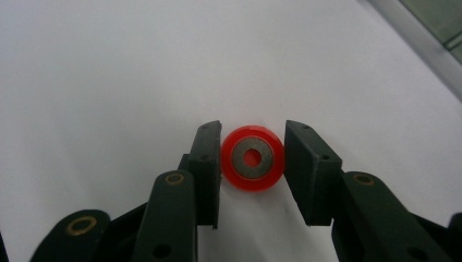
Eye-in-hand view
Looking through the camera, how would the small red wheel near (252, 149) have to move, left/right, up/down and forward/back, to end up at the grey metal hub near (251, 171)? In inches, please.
0.0 in left, then 0.3 in down, then 0.1 in back.
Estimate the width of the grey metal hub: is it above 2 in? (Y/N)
N.
